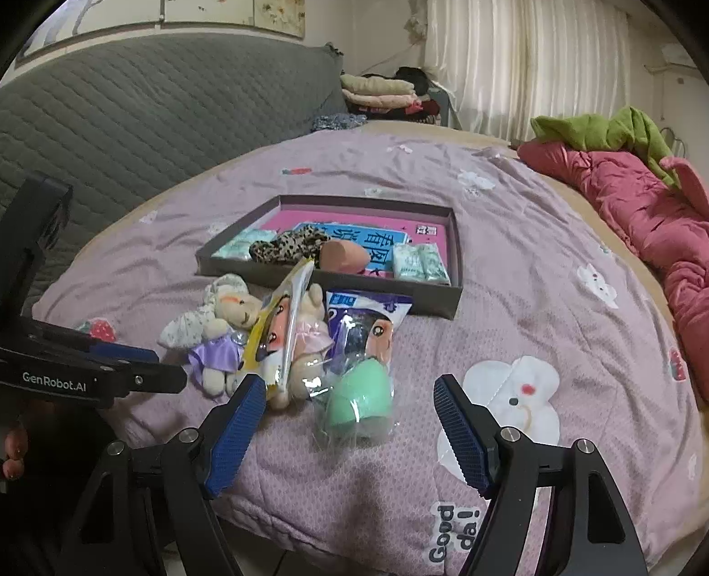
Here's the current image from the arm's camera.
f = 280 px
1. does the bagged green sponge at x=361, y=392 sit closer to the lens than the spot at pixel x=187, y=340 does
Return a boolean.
True
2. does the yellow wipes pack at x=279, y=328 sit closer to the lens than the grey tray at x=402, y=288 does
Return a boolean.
True
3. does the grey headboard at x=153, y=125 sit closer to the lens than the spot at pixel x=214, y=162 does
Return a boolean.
True
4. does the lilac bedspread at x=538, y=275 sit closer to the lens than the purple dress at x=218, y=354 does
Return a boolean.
False
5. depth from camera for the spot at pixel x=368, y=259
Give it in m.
About 0.302 meters
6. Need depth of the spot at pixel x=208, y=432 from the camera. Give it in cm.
About 7.1 centimeters
